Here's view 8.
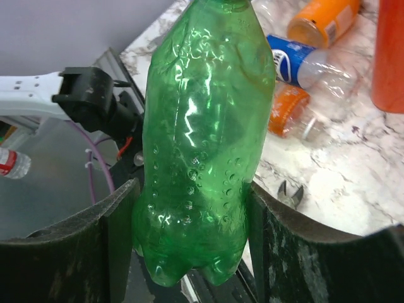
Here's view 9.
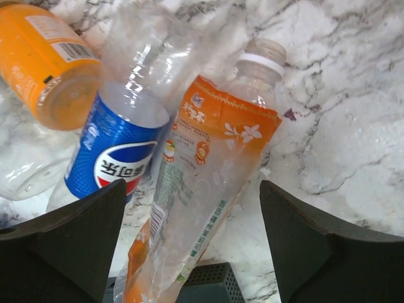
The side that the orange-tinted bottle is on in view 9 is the left.
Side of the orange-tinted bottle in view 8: right.
